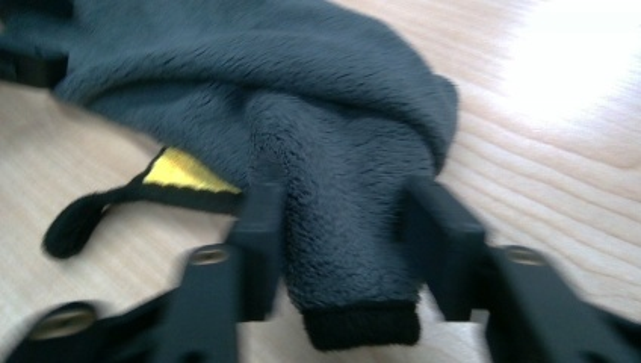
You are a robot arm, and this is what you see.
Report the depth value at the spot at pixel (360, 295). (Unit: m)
roughly 0.086 m

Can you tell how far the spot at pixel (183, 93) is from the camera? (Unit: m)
roughly 0.151 m

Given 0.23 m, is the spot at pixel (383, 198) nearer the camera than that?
yes

